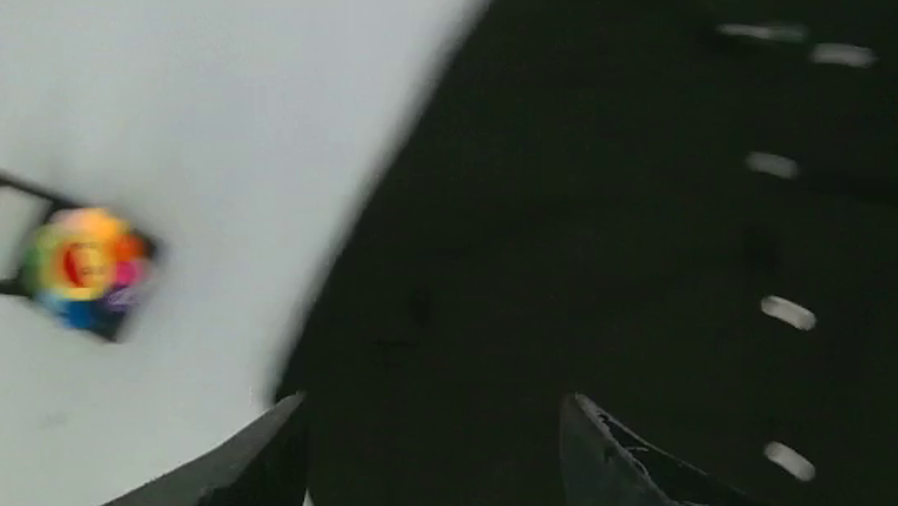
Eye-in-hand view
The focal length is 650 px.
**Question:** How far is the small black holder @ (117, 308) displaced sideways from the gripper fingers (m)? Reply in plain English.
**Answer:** The sideways correction needed to align the end effector with the small black holder @ (117, 308) is 0.19 metres to the left.

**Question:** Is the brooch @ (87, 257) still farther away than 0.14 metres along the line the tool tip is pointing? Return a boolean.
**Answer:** True

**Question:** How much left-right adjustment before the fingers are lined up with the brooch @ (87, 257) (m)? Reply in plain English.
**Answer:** The lateral offset of the brooch @ (87, 257) from the gripper fingertips is 0.20 metres to the left.

